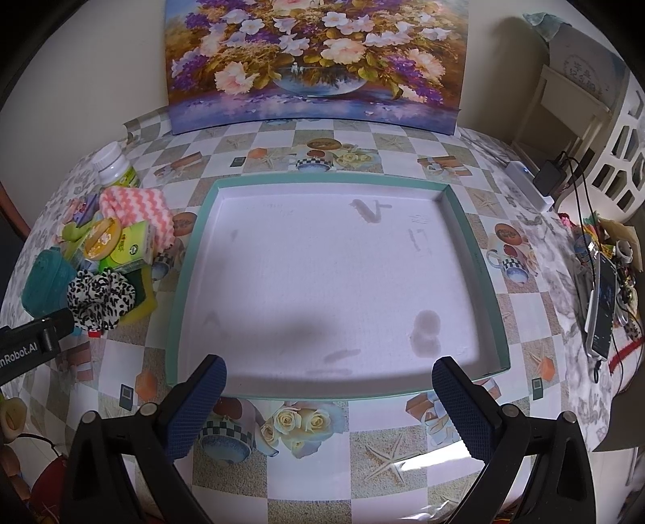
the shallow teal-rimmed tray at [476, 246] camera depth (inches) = 9
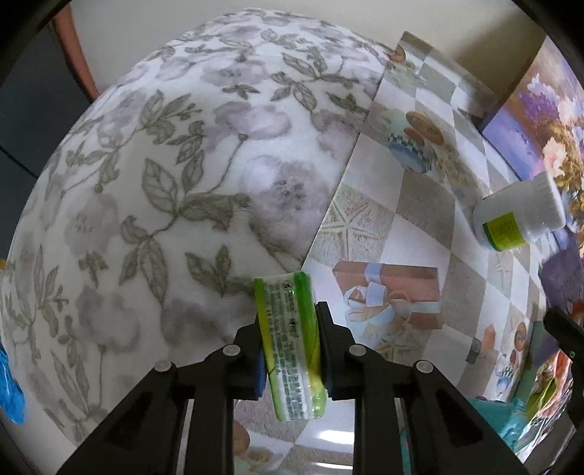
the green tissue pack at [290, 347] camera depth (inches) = 3
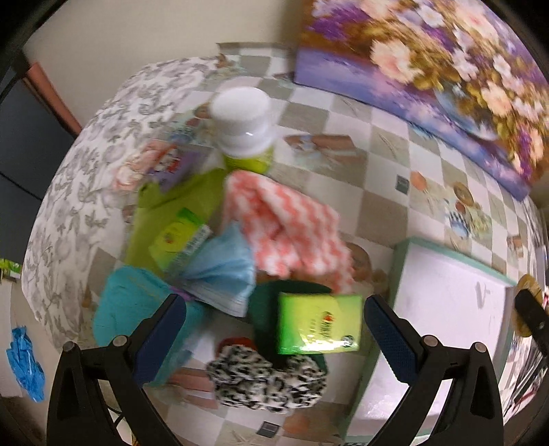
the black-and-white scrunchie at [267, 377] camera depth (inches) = 5
